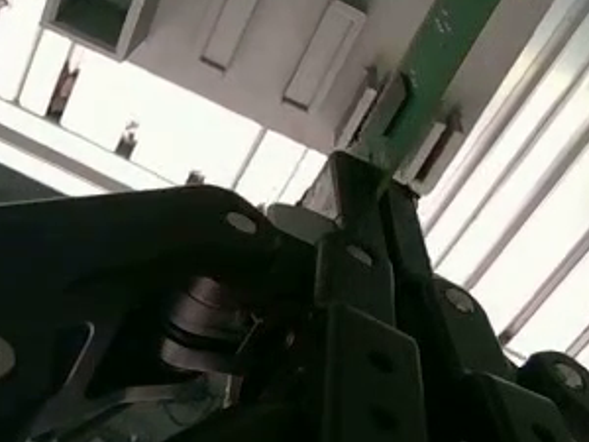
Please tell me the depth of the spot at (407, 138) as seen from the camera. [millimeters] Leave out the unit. 168
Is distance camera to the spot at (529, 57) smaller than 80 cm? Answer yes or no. Yes.
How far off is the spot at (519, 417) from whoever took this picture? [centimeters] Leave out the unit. 9.6
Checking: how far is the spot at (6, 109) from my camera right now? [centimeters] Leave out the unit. 40.5
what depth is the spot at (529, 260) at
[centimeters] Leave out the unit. 42.4
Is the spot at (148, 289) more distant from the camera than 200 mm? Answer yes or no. No.
